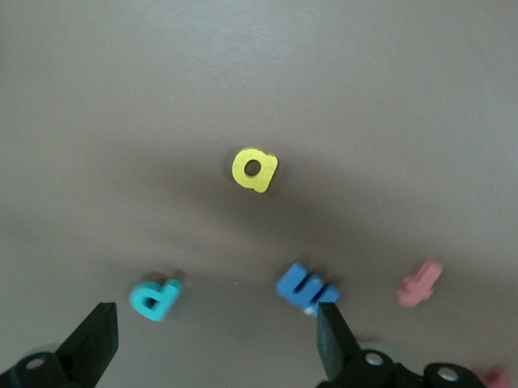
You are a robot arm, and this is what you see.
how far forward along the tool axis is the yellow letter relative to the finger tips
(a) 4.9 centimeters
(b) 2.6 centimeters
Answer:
a
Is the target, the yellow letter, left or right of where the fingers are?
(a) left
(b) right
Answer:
b
